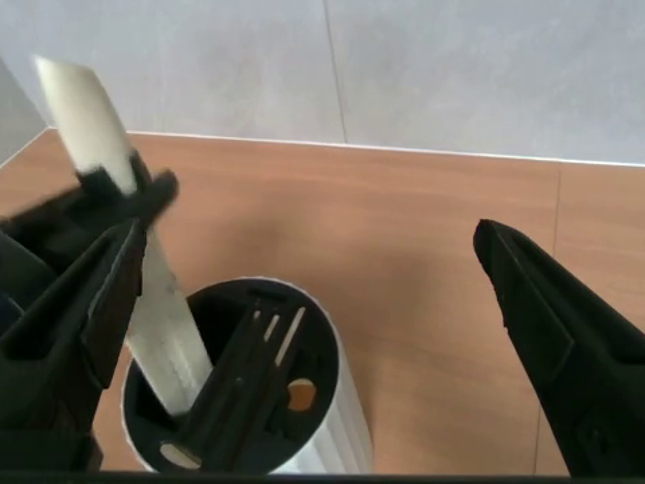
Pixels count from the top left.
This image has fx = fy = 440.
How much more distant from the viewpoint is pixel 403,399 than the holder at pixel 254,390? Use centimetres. 19.4cm.
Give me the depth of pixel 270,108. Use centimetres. 70.5cm.
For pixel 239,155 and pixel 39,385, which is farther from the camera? Pixel 239,155.
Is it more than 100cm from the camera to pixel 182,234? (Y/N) N.
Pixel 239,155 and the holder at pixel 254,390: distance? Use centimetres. 58.2cm.
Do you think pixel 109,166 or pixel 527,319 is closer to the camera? Pixel 527,319.
